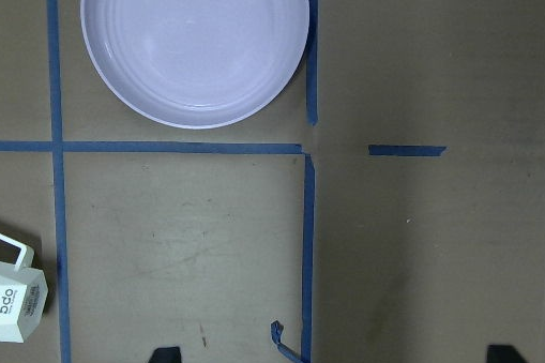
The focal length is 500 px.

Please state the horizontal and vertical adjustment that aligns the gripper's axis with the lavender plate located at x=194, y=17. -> left 108 millimetres, then up 168 millimetres
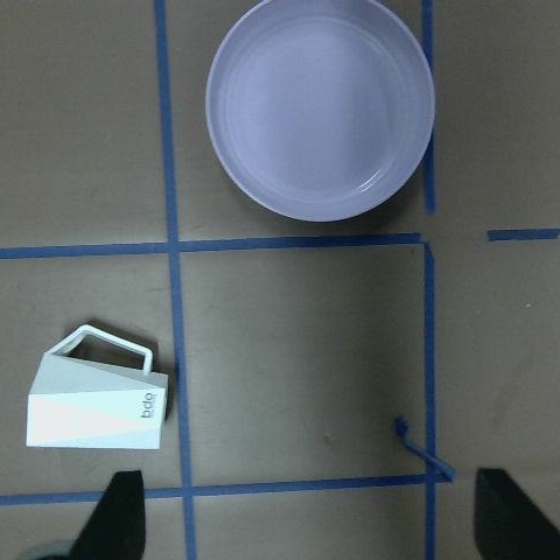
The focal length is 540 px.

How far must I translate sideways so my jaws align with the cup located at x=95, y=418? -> left 157 millimetres
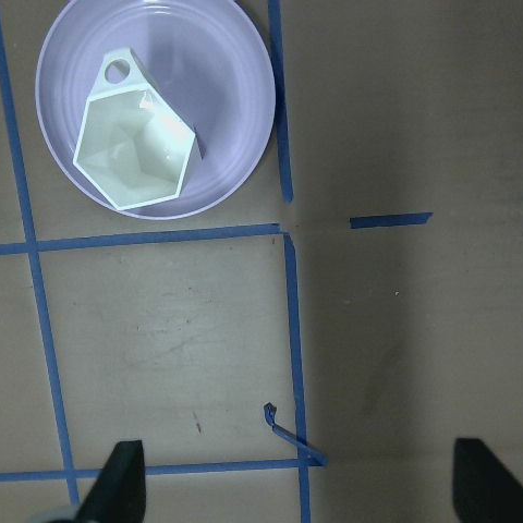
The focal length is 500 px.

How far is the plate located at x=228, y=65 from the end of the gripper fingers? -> 355 millimetres
